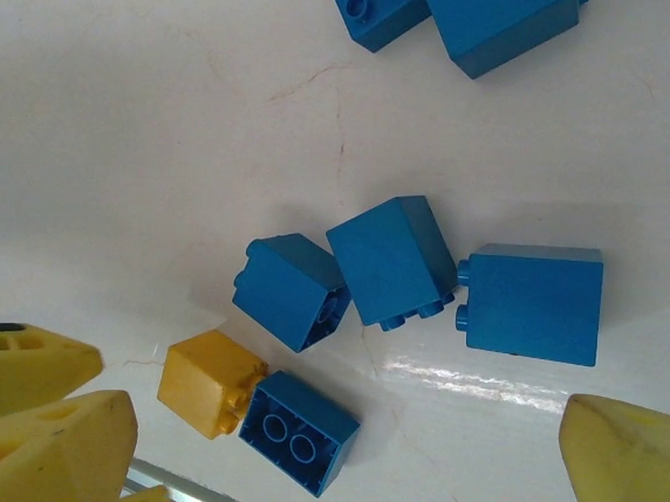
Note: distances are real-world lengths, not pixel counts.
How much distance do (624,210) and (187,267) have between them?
0.205 metres

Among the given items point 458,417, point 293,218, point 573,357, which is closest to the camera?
point 573,357

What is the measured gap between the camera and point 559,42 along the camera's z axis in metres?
0.154

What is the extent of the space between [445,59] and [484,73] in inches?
0.66

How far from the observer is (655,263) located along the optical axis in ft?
0.489

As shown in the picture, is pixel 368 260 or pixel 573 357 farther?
pixel 368 260

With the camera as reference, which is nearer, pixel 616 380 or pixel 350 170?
pixel 616 380

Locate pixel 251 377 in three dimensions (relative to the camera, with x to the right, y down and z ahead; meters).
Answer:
(-0.040, 0.061, 0.223)

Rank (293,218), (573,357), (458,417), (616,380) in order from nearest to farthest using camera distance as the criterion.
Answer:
(573,357) < (616,380) < (458,417) < (293,218)

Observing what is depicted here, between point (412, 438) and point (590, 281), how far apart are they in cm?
10.8

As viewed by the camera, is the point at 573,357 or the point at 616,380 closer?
the point at 573,357

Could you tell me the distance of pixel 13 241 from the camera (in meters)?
0.335

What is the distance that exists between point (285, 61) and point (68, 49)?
0.527 ft

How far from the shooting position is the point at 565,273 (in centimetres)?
13.5

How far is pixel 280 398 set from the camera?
205 millimetres

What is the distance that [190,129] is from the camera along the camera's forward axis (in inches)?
9.42

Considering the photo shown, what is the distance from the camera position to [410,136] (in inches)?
7.22

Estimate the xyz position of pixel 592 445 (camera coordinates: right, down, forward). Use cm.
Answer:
(4.7, 3.6, 8.3)

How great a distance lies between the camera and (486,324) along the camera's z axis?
0.147 m

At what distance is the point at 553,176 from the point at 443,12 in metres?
0.067

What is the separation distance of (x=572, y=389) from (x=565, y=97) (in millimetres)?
104

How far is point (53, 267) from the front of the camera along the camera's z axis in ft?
1.032

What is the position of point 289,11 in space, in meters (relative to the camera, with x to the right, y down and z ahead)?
(-0.020, -0.106, 0.202)
